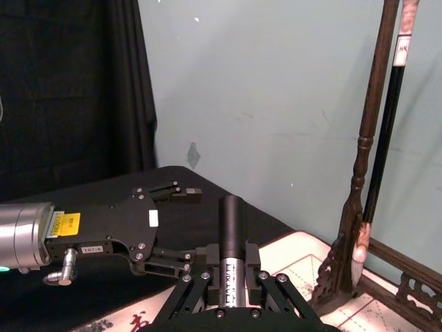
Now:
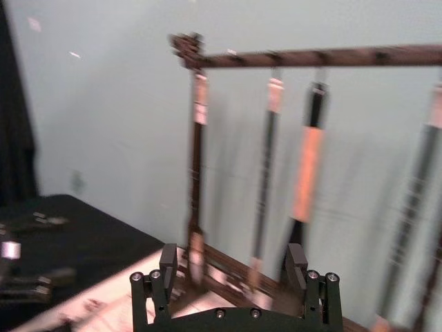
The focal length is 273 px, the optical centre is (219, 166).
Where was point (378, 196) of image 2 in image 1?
out of view
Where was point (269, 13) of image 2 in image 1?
out of view
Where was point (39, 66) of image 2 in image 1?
hidden
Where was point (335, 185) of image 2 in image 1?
out of view
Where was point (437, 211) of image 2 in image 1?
out of view
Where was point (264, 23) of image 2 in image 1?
out of view
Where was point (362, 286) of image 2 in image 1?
out of view
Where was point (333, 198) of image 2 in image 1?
out of view
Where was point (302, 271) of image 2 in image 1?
on the gripper
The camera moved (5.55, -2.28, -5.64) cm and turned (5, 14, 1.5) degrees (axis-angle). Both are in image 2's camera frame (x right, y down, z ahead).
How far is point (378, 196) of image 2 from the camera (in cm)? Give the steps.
In image 1: out of view, so can't triangulate
Estimated depth ≈ 32.6 cm
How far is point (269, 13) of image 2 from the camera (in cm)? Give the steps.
In image 1: out of view, so can't triangulate
Estimated depth ≈ 38.0 cm
